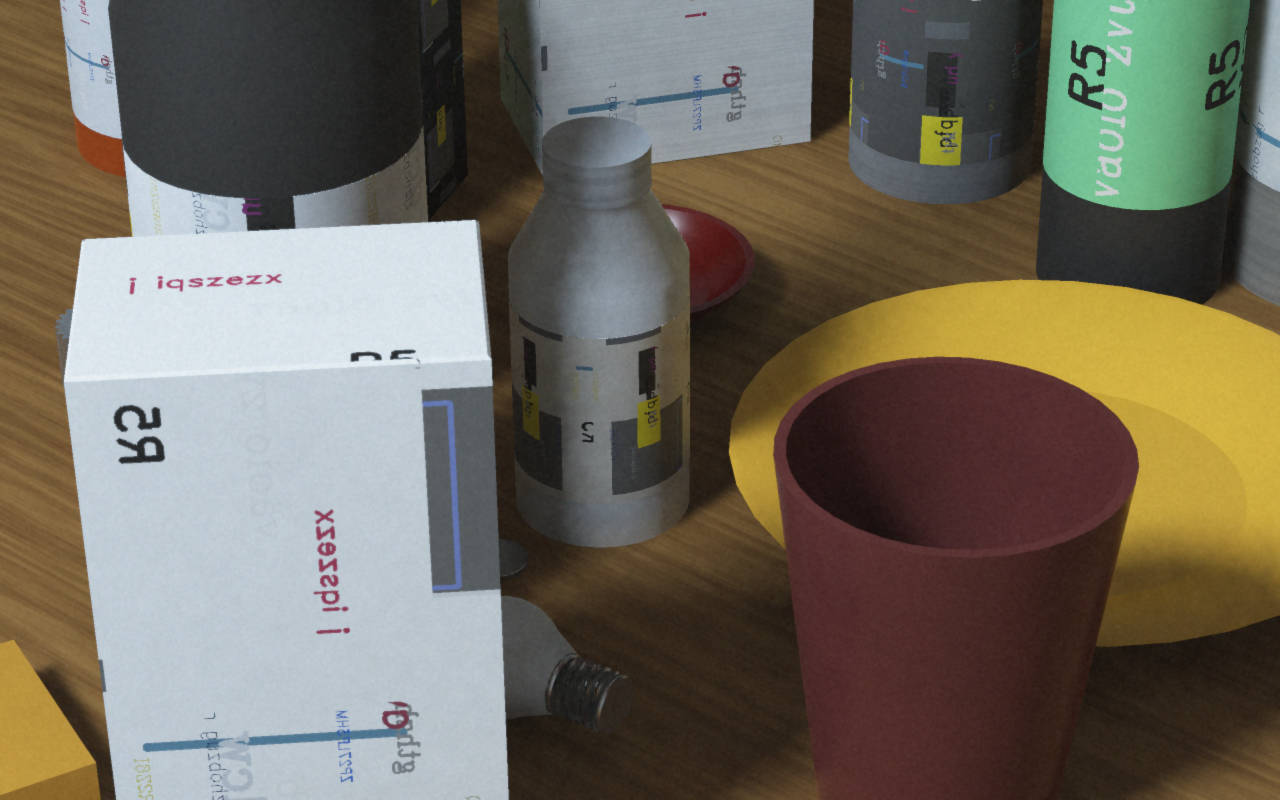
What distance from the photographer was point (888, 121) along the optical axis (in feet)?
3.473

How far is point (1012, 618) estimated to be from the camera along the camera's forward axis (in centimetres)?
72.4

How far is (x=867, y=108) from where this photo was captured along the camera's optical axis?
3.492 ft

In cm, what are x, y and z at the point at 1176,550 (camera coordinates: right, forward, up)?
(15.2, 88.7, -4.3)

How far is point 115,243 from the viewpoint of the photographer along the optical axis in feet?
2.325

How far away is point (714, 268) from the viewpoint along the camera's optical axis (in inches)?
40.11

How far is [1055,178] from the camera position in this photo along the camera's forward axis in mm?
995

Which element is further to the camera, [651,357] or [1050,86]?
[1050,86]

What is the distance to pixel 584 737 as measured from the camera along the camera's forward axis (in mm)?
824

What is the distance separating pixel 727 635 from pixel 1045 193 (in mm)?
222

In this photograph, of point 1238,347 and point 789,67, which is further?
point 789,67

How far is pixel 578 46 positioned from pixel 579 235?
22.0cm

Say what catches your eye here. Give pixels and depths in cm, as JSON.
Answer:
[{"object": "cup", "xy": [948, 625], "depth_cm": 72.4}]

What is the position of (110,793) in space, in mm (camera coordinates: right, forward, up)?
(-136, 806, -101)

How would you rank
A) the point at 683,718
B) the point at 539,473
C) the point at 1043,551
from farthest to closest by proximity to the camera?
the point at 539,473 > the point at 683,718 > the point at 1043,551

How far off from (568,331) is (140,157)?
14.1 centimetres

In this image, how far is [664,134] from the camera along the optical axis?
108.7cm

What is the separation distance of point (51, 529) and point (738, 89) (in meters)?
0.308
